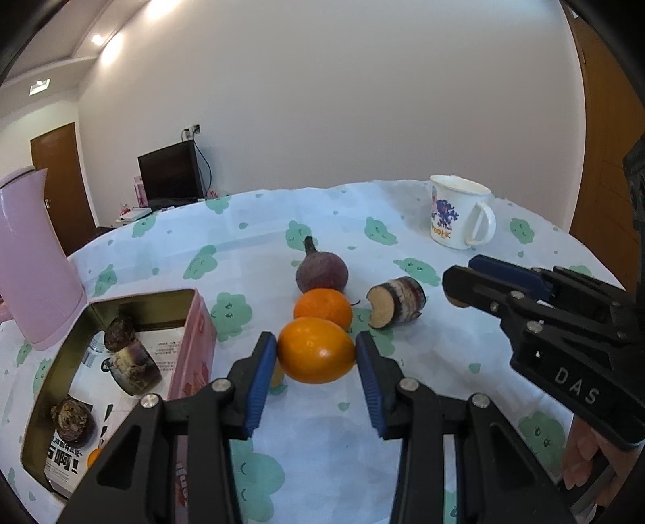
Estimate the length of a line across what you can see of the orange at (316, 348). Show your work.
Real size ~ 3.2 cm
Opposite edges: (316, 317), (316, 383)
Apparent size = 383 - 317 = 66 px
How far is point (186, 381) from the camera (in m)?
0.13
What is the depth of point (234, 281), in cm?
27.7
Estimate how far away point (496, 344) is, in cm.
17.6
